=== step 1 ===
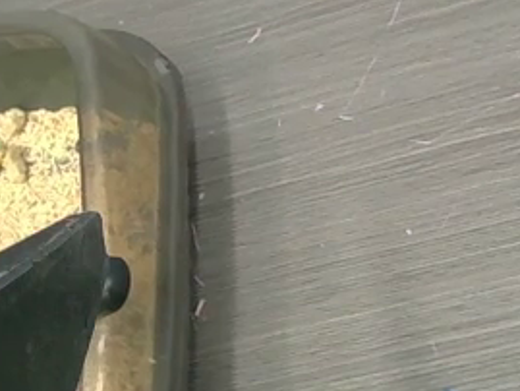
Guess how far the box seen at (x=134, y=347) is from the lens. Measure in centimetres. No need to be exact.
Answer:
34
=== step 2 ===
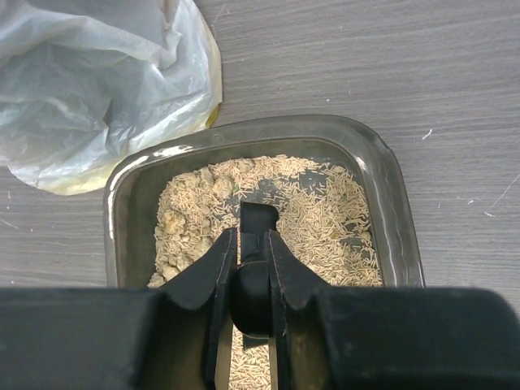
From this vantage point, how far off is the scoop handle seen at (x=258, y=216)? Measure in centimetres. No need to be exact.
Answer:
21
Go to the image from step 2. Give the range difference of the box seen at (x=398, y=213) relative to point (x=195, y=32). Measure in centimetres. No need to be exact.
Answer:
-10
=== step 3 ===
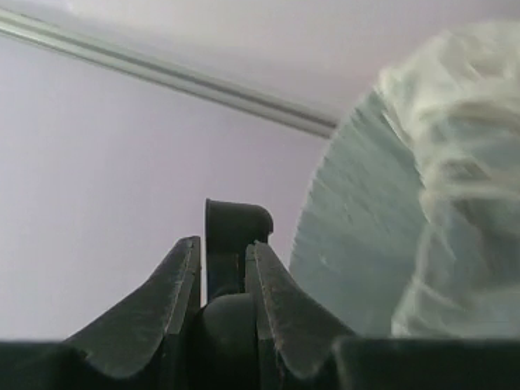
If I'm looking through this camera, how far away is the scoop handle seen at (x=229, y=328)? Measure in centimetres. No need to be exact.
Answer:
10
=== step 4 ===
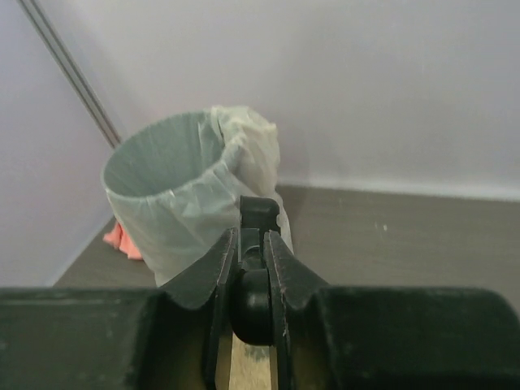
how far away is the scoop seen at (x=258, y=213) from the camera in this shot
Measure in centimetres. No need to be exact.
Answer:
20
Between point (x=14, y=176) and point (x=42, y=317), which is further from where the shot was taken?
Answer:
point (x=14, y=176)
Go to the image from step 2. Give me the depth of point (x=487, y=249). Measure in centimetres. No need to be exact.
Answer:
27
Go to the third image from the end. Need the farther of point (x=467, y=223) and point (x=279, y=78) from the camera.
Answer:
point (x=279, y=78)
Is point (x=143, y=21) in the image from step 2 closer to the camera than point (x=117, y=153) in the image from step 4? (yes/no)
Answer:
Yes.
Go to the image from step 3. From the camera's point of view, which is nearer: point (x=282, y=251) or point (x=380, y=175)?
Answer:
point (x=380, y=175)
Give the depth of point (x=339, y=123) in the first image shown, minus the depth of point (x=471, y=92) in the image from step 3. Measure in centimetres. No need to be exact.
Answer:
15
